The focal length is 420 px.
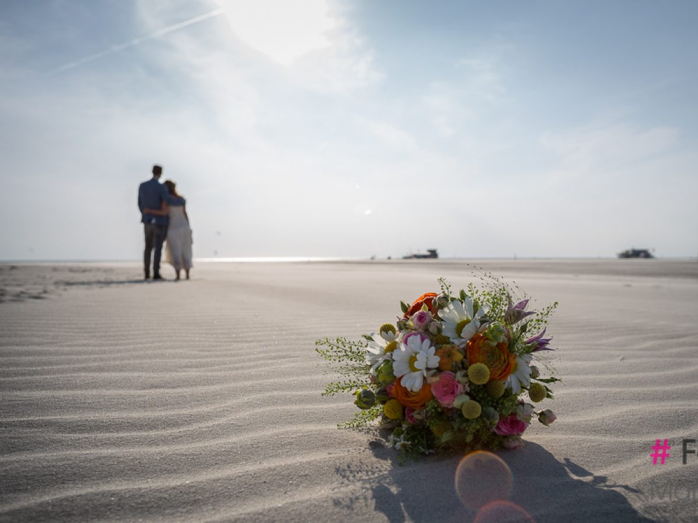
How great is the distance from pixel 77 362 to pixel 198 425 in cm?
168

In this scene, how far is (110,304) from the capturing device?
6.44 metres

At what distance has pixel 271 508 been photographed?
1.48m

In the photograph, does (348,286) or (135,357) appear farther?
(348,286)

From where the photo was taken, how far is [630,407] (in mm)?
2390

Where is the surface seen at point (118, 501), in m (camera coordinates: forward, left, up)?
(1.55, 0.81, -0.85)

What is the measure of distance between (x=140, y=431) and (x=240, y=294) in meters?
6.42

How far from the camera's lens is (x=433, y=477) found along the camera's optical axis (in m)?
1.66

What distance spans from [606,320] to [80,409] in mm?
5626

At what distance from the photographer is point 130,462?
1.82 meters

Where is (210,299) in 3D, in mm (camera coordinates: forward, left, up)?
(7421, 2350, -665)

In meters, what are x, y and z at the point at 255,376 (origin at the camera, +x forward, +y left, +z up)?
(3.05, 0.66, -0.82)

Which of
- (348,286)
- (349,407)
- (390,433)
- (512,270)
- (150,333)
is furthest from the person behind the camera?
(512,270)

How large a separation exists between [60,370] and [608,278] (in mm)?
17004

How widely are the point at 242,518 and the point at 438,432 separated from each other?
81 cm

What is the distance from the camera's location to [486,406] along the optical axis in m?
1.70

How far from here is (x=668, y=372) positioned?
10.1 feet

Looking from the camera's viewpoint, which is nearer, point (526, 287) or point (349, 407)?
point (349, 407)

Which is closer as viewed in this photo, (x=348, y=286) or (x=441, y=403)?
(x=441, y=403)

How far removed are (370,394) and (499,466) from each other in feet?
2.02

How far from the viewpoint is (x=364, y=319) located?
5.46 m

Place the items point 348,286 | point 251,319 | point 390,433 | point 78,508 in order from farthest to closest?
point 348,286 → point 251,319 → point 390,433 → point 78,508

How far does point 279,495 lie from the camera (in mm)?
1571
